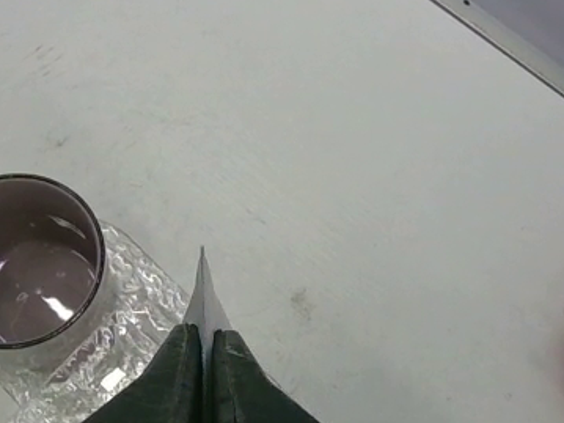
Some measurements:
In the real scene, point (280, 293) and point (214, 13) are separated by 22.0 cm, point to point.
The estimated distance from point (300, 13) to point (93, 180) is 20.5 cm.
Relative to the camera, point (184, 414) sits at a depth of 9.0 cm.
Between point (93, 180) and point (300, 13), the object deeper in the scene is point (300, 13).
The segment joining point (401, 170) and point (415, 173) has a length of 1.0 cm.
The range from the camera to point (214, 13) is 47.2 cm.
